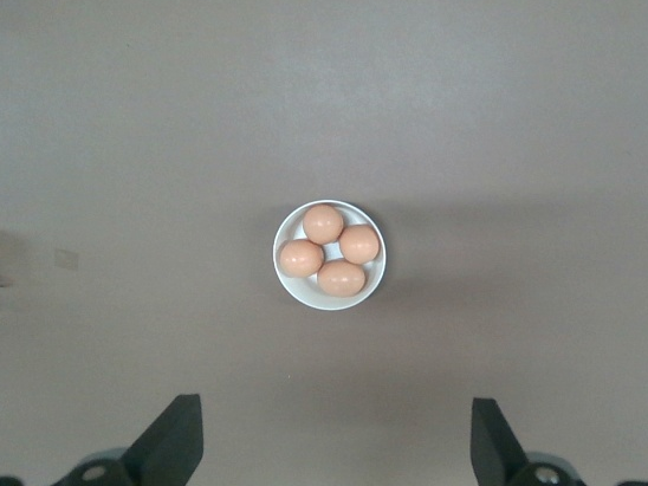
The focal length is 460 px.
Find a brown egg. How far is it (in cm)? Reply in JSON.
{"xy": [341, 278], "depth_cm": 48.3}
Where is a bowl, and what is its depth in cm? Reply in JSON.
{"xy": [304, 287], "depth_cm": 50.3}
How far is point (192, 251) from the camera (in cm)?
53.6
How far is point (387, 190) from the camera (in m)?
0.508
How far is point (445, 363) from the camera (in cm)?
55.0
